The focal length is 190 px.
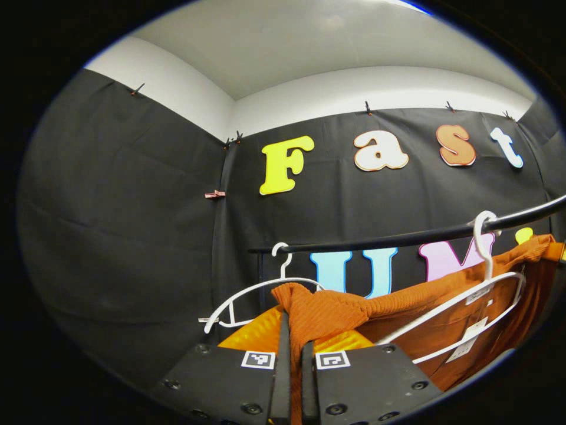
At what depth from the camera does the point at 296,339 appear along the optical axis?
69 millimetres

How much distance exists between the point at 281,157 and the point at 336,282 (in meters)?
0.672

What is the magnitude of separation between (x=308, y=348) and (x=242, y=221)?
2.715 ft

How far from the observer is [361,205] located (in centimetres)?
63.5

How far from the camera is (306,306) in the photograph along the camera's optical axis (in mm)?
99

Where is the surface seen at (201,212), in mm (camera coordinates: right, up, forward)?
(-408, -1, 880)

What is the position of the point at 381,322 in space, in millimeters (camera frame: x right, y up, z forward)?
(70, -91, 101)

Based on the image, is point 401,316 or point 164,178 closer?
point 401,316

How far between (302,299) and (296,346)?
1.67 inches

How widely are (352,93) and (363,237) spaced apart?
169.5 centimetres

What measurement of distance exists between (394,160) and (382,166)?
0.056m

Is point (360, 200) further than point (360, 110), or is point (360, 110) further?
point (360, 110)

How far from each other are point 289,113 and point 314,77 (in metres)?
0.793

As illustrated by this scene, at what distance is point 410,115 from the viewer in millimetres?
639

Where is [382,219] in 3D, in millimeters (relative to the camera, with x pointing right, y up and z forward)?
(341, -26, 586)

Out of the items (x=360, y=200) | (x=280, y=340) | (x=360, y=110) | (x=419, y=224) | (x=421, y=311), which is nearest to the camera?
(x=280, y=340)

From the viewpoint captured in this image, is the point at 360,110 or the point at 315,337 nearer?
the point at 315,337

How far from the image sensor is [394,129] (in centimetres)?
66.0

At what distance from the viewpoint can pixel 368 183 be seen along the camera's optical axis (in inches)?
25.52

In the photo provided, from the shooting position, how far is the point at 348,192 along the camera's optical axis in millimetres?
673

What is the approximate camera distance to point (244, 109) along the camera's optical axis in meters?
2.147

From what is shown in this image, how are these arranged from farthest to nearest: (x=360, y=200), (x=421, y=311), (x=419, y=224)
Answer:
(x=360, y=200) > (x=419, y=224) > (x=421, y=311)

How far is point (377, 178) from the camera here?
63.8cm
